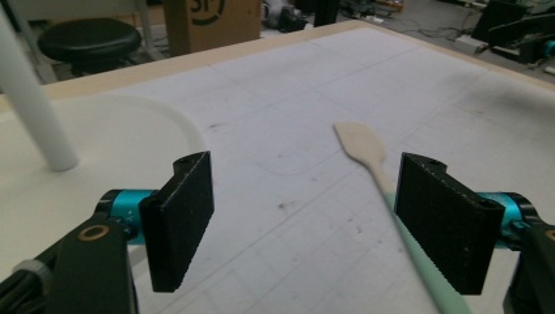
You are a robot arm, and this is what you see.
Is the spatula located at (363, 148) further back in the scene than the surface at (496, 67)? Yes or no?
no

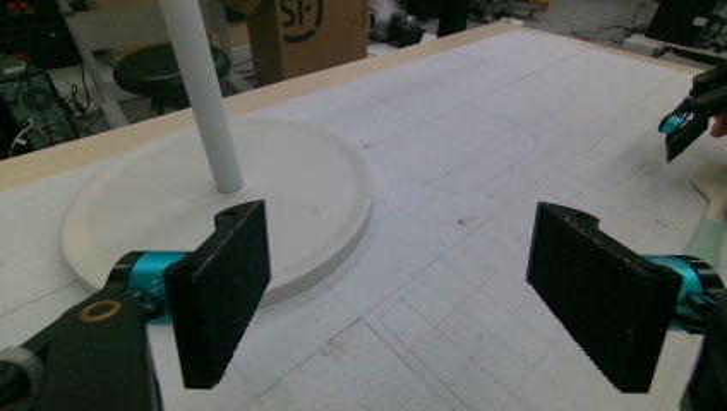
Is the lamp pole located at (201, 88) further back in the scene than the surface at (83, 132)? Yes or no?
no

